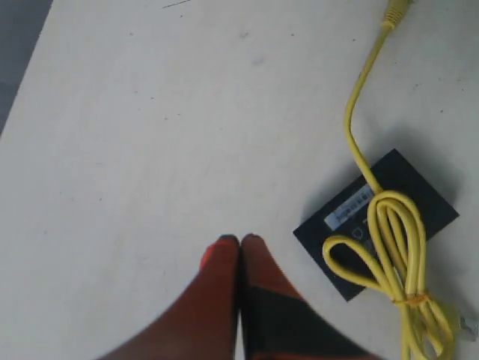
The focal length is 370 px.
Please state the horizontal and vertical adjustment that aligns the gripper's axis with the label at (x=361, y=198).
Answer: Right: 7 centimeters; down: 3 centimeters.
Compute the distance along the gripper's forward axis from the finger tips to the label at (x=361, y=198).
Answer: 11 centimeters.
